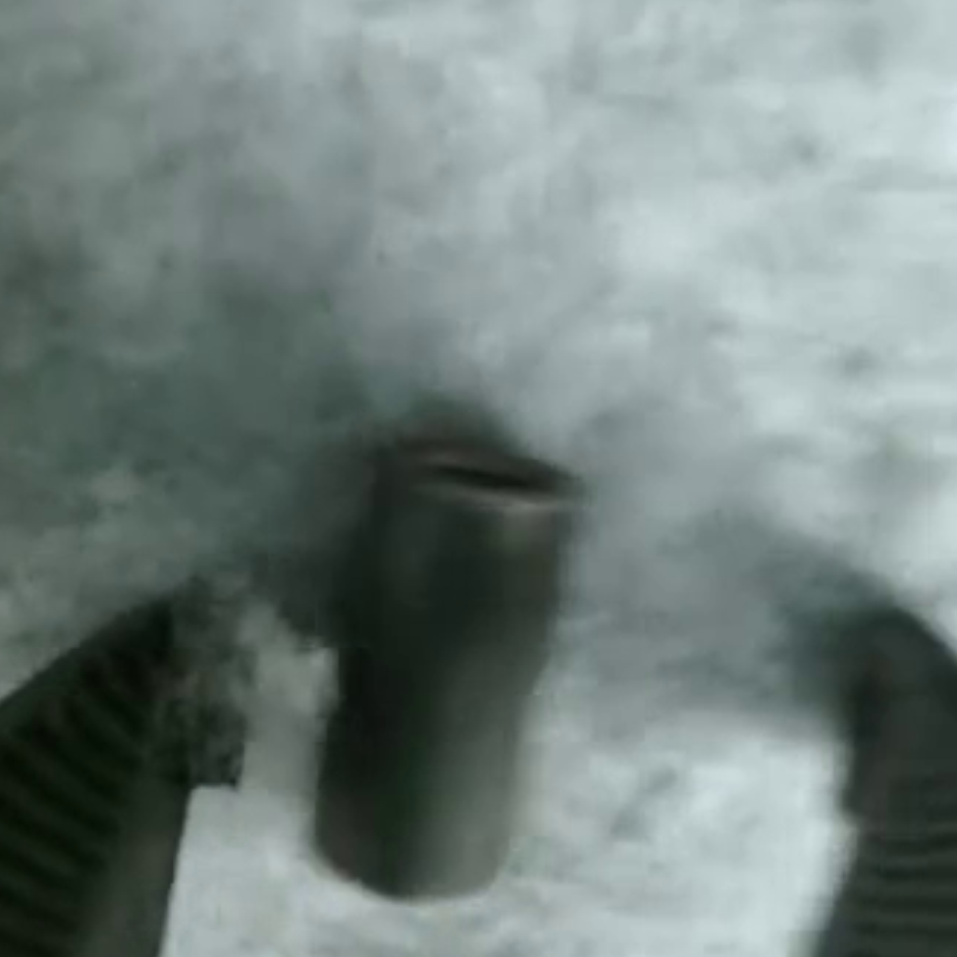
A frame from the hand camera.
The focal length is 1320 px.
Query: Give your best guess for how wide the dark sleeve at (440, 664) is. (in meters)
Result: approximately 0.016 m
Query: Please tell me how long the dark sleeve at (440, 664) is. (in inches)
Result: approximately 1.5 in
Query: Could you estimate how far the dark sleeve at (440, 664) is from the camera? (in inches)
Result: approximately 4.0 in
